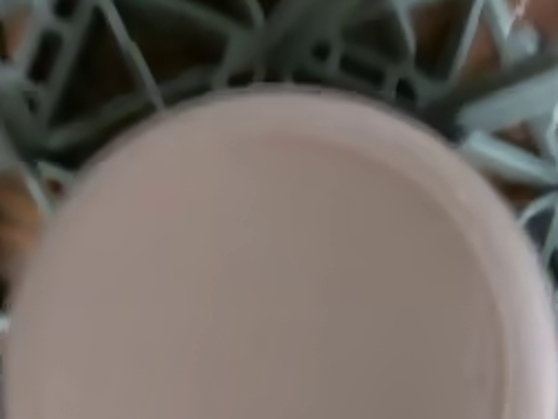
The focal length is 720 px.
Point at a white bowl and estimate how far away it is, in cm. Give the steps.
Location: (277, 342)
Endpoints: (2, 399), (552, 304)
Span in the image = √((552 - 2)² + (399 - 304)²) = 558 px
True span ≈ 10.7 cm
Distance = focal length · true span / span in the image = 720 · 10.7 / 558 = 13.8 cm
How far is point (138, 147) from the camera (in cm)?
13.3
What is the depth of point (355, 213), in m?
0.135
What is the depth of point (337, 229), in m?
0.135
